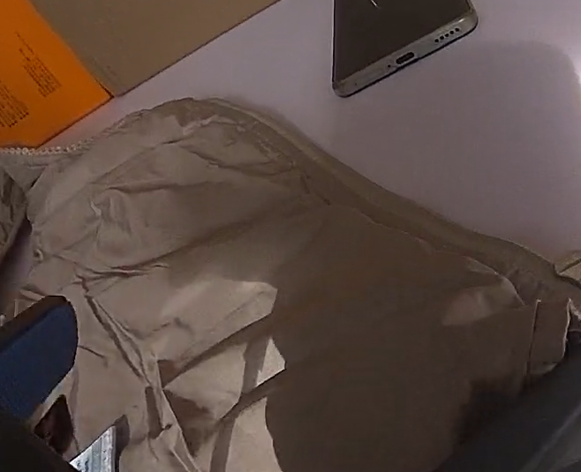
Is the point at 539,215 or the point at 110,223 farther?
the point at 110,223

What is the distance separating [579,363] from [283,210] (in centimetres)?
15.1

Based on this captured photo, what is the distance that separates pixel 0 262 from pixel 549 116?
1.042 feet

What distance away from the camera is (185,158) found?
11.14 inches

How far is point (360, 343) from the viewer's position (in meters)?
0.15

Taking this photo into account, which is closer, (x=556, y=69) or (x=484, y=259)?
(x=484, y=259)

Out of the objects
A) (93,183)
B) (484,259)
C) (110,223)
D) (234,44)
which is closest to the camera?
(484,259)

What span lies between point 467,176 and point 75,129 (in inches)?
16.56

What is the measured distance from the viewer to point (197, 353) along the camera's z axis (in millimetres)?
189

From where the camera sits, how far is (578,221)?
158mm

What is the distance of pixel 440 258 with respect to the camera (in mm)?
156

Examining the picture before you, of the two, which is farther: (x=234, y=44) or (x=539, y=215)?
(x=234, y=44)

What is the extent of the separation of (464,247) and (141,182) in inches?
6.90

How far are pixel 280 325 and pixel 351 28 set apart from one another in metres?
0.20

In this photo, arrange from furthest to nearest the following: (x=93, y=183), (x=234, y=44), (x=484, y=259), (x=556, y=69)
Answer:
(x=234, y=44)
(x=93, y=183)
(x=556, y=69)
(x=484, y=259)

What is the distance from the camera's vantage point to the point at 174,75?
18.58 inches

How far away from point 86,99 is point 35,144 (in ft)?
0.27

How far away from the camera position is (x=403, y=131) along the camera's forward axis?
9.43 inches

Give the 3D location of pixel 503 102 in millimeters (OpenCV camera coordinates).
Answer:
(73, -44, 214)

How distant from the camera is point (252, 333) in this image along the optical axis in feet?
0.58

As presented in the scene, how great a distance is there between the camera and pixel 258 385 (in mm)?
160

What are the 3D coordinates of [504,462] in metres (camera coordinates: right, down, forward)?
(0.023, 0.025, 0.066)

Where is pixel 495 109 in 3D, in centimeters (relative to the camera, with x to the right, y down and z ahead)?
(7.0, -4.1, 21.4)
